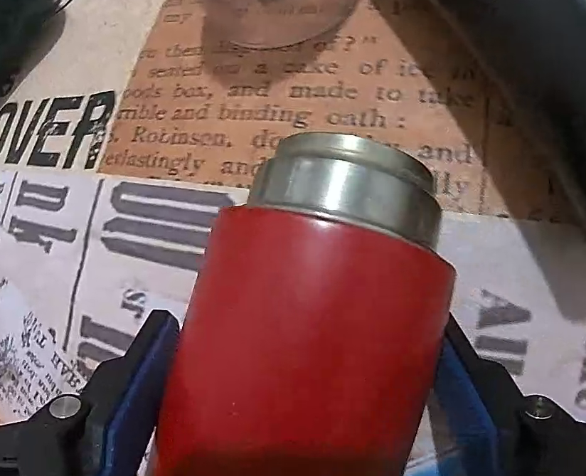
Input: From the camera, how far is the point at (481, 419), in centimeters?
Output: 7.7 cm.
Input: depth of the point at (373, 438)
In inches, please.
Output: 3.2 in.
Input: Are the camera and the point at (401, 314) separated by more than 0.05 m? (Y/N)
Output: Y.
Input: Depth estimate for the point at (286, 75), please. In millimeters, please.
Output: 164 mm.
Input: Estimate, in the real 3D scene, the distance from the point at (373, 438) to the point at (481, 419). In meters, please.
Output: 0.022 m.
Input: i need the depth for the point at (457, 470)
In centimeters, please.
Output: 11.3 cm.
